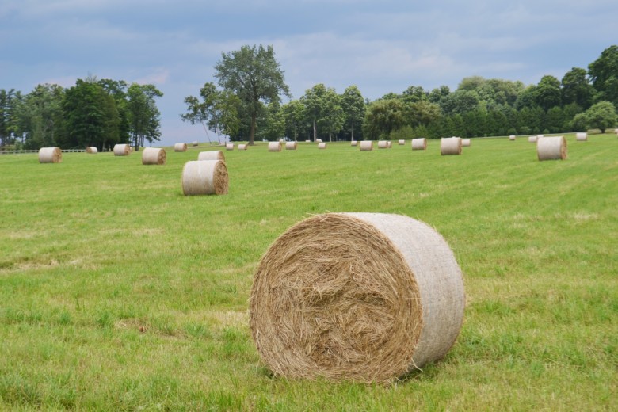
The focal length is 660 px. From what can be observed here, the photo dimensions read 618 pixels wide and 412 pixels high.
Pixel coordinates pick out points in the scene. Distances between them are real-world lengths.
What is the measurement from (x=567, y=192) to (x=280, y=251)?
53.9 ft

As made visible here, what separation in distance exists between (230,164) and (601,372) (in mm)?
39994

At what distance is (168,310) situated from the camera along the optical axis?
30.4 feet

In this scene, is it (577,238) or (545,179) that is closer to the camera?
(577,238)

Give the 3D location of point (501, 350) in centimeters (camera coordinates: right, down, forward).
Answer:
(204, 153, 696)

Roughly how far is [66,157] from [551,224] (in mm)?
53039

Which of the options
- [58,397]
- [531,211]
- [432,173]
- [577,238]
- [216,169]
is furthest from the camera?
[432,173]

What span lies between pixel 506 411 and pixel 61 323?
230 inches

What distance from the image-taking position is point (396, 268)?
21.3 feet

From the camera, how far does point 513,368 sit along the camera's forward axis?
642 centimetres

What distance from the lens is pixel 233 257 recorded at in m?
12.8

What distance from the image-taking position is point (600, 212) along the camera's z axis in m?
16.9

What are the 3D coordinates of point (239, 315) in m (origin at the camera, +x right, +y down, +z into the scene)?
(-0.95, 1.50, 8.96)

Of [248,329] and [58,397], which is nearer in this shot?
[58,397]

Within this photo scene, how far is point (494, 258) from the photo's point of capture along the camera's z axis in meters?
11.9

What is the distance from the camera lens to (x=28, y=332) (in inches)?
315

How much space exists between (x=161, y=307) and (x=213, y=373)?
309 cm

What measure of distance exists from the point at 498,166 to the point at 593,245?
2121 cm

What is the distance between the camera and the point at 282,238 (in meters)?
7.35

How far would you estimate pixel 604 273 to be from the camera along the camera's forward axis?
10.4 meters

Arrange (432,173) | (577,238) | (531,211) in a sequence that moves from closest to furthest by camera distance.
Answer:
1. (577,238)
2. (531,211)
3. (432,173)

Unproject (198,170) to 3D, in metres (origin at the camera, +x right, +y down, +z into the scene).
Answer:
(-4.13, -1.32, 24.56)
